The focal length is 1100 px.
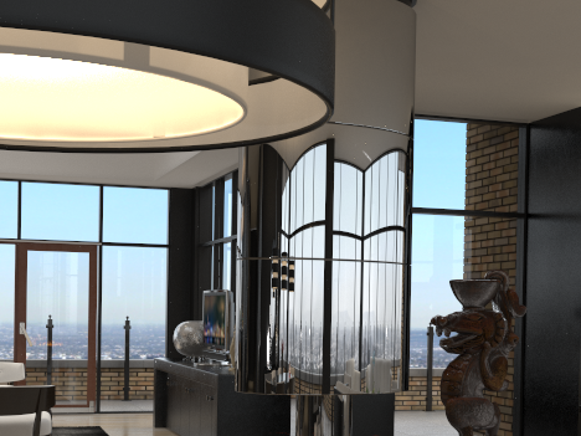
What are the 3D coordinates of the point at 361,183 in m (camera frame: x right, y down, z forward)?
(0.32, -0.15, 4.87)

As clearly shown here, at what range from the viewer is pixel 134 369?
1323cm

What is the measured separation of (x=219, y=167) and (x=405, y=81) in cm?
649

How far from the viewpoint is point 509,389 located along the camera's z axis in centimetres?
831

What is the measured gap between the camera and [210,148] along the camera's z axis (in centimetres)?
114

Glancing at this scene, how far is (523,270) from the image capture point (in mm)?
8357

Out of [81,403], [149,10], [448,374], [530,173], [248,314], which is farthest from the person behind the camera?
[81,403]

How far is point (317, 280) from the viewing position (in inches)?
187

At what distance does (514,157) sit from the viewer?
8.47 meters

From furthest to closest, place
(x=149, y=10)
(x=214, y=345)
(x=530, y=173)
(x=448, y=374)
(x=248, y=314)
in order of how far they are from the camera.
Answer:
(x=214, y=345) > (x=530, y=173) > (x=448, y=374) > (x=248, y=314) > (x=149, y=10)

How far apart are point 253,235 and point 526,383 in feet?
13.5

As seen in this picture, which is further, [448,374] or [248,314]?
[448,374]

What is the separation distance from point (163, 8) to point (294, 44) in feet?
0.40

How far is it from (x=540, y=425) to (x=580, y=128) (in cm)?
219

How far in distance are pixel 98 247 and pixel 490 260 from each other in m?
6.19

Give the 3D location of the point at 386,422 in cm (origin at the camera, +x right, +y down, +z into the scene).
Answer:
(70, 149, 788)

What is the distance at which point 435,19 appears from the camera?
5.61 m

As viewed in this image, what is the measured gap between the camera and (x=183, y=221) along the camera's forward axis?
13437mm

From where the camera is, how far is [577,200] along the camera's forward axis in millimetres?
7702

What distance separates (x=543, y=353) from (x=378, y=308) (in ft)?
11.6

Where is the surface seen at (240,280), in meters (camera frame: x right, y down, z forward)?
(-0.22, 0.28, 4.88)

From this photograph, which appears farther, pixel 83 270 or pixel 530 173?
pixel 83 270

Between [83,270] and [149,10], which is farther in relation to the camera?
[83,270]
